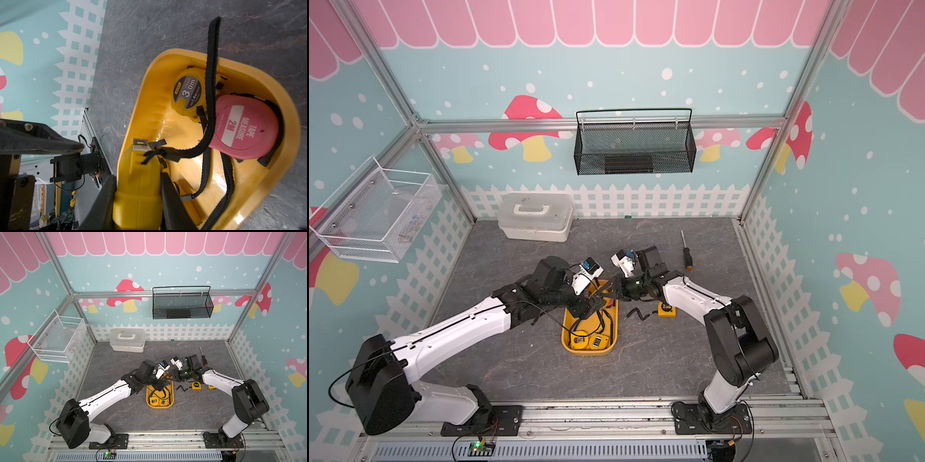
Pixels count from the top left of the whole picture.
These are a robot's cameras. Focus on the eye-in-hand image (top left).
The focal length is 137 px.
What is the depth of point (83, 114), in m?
0.73
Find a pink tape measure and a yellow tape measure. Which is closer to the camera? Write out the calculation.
Pink tape measure: at (244, 127), depth ≈ 13.4 cm
Yellow tape measure: at (137, 192), depth ≈ 7.7 cm
Comparison: 7.7 < 13.4
Closer to the camera: yellow tape measure
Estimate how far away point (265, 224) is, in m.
0.14
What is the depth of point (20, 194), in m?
0.12
